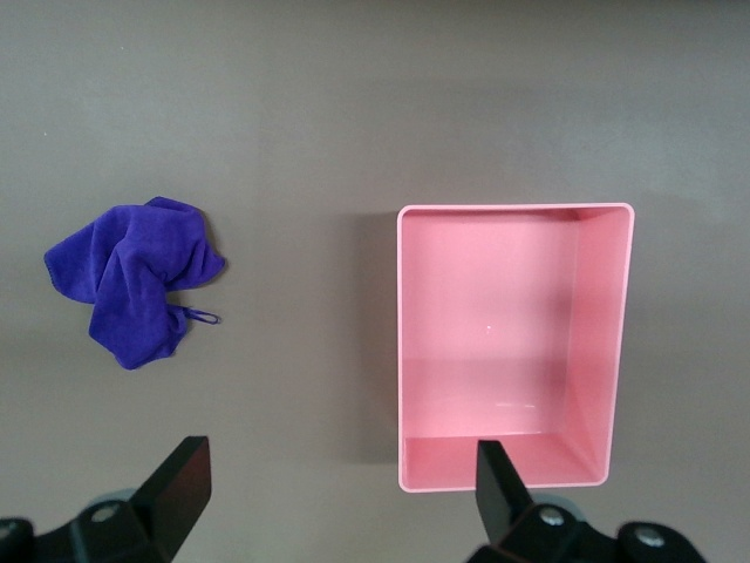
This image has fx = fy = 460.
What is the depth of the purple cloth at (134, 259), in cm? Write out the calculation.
Physical span ~ 16.7 cm
Edges: (104, 214), (183, 335)
Span in pixels = sqrt((183 - 104)**2 + (335 - 214)**2) = 145 px
Distance = focal length * physical span / span in pixels = 460 * 16.7 / 145 = 53.0 cm
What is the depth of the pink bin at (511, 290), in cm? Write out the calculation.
Physical span ~ 25.1 cm
Edges: (399, 347), (621, 346)
Span in pixels = sqrt((621 - 399)**2 + (347 - 346)**2) = 222 px
Distance = focal length * physical span / span in pixels = 460 * 25.1 / 222 = 52.0 cm
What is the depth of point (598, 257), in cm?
51.1
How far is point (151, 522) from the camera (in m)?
0.113
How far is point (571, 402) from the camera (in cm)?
58.2
